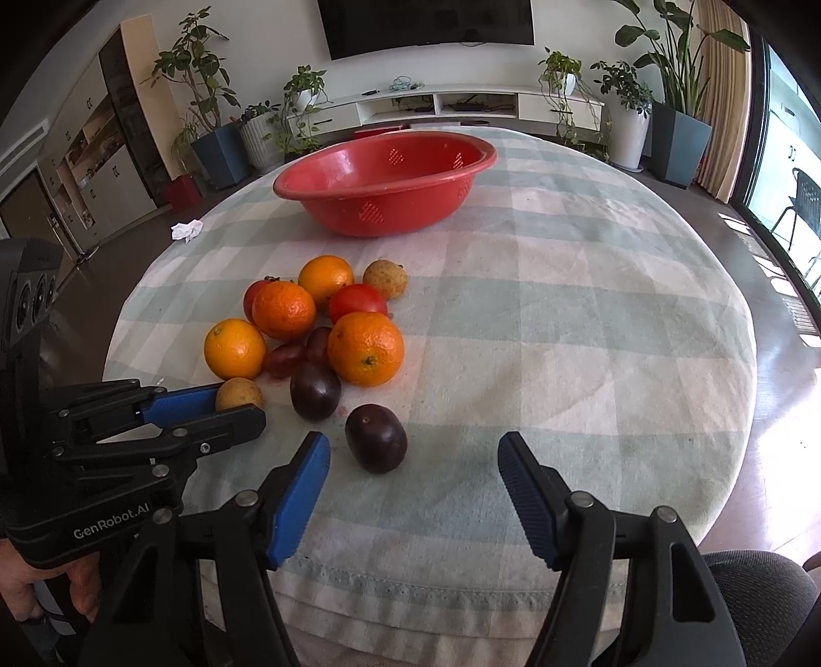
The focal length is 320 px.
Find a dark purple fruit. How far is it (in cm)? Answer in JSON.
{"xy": [376, 437], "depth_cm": 12.3}
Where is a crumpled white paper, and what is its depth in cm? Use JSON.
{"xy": [186, 229], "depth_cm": 32.4}
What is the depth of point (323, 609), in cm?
9.4
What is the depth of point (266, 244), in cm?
27.8
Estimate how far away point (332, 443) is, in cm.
14.7
